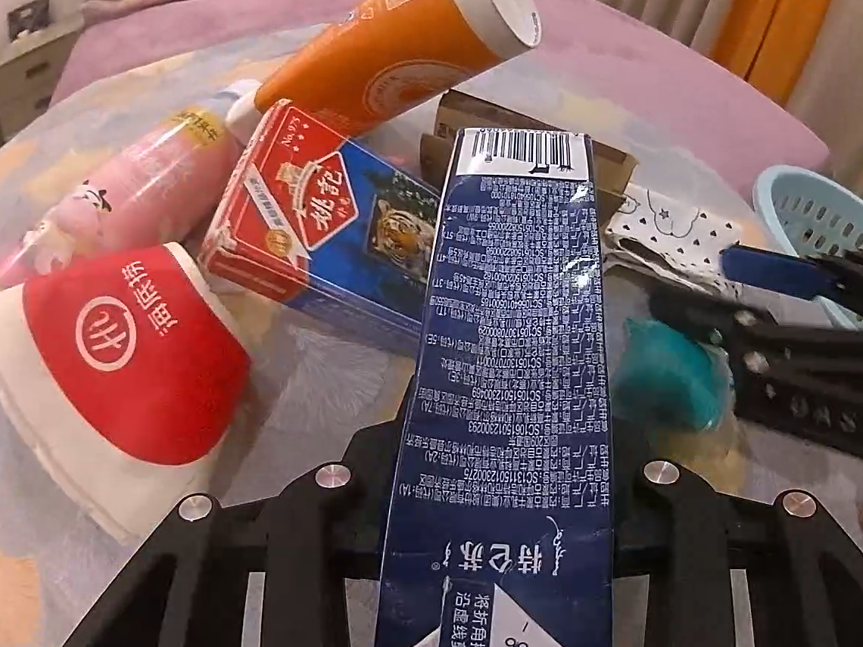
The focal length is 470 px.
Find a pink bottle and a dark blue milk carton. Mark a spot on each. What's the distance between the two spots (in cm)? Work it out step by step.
Pink bottle: pixel (136, 179), depth ≈ 12.9 cm
Dark blue milk carton: pixel (521, 331), depth ≈ 9.5 cm
Difference in the image plane ≈ 14.4 cm
Depth difference = 12.9 - 9.5 = 3.4 cm
Total distance = √(difference in the image plane² + depth difference²) = √(14.4² + 3.4²) = 14.8 cm
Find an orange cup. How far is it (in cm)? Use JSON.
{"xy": [409, 50], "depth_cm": 13.9}
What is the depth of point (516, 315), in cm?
9.7
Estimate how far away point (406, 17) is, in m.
0.132
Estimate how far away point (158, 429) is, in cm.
9.7
